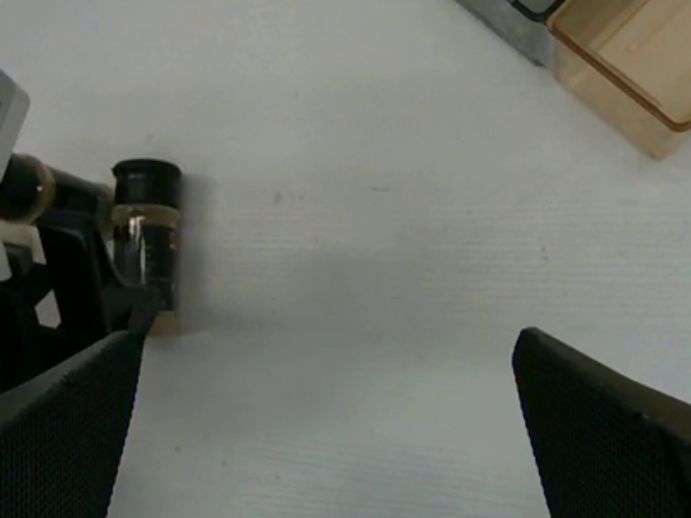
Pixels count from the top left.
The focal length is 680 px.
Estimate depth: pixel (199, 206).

415 mm

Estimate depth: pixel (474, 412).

354 mm

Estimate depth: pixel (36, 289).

241 mm

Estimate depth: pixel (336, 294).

383 mm

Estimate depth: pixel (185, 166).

421 mm

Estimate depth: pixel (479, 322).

359 mm

